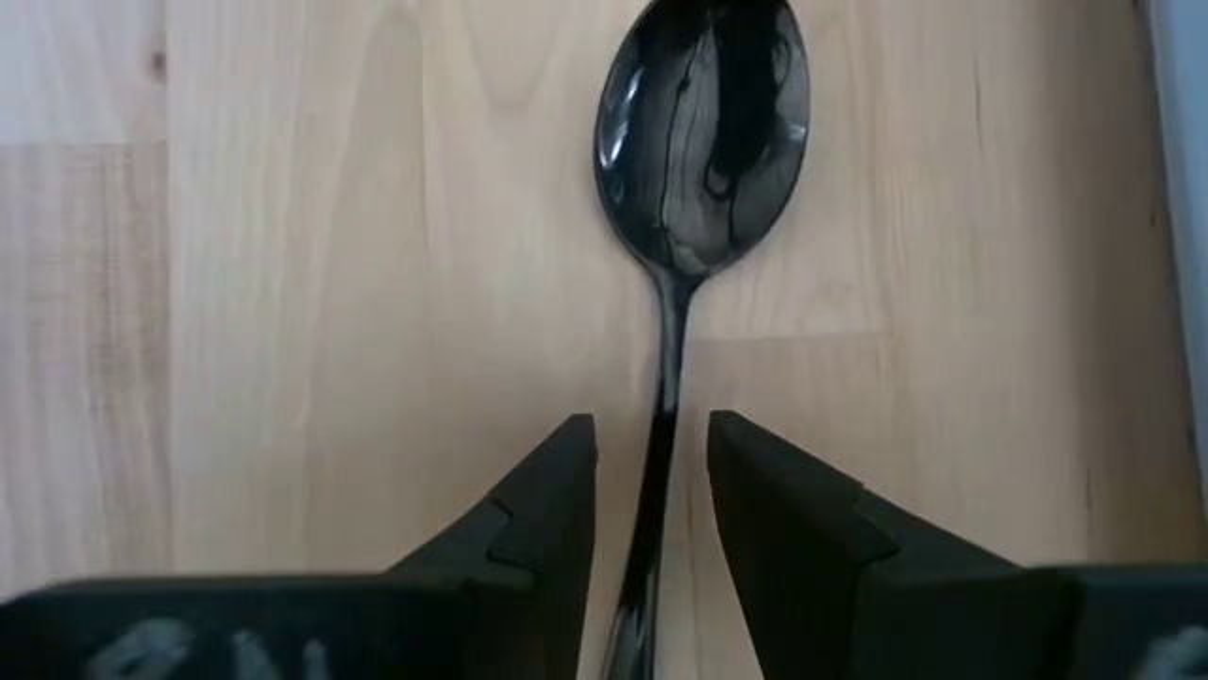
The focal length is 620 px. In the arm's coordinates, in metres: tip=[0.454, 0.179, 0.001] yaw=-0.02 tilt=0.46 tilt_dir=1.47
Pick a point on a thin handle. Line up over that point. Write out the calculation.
Thin handle: pixel (665, 380)
Going straight down, the gripper lands at: (656, 438)
Offset right in the picture: about 0.002 m
Offset up in the picture: about 0.011 m
Picture right, in the arm's axes = (cos(yaw), sin(yaw)) = (cos(-0.02), sin(-0.02)) = (1.000, -0.020)
Picture up, in the arm's axes = (-sin(yaw), cos(yaw)) = (0.020, 1.000)
Move = offset right * picture right + offset up * picture up = 0.002 * (1.000, -0.020) + 0.011 * (0.020, 1.000) = (0.002, 0.011) m
Target = tip + move = (0.454, 0.179) + (0.002, 0.011) = (0.456, 0.190) m
Distance to move = sqrt(0.002^2 + 0.011^2) = 0.011 m
Lined up before the move (within 0.02 m)? 0.011 < 0.02, so yes
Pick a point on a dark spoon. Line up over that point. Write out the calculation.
Dark spoon: pixel (703, 114)
Going straight down, the gripper lands at: (656, 438)
Offset right in the picture: about 0.007 m
Offset up in the picture: about 0.059 m
Picture right, in the arm's axes = (cos(yaw), sin(yaw)) = (cos(-0.02), sin(-0.02)) = (1.000, -0.020)
Picture up, in the arm's axes = (-sin(yaw), cos(yaw)) = (0.020, 1.000)
Move = offset right * picture right + offset up * picture up = 0.007 * (1.000, -0.020) + 0.059 * (0.020, 1.000) = (0.008, 0.059) m
Target = tip + move = (0.454, 0.179) + (0.008, 0.059) = (0.462, 0.238) m
Distance to move = sqrt(0.008^2 + 0.059^2) = 0.060 m
Lined up before the move (within 0.02 m)? 0.060 >= 0.02, so no
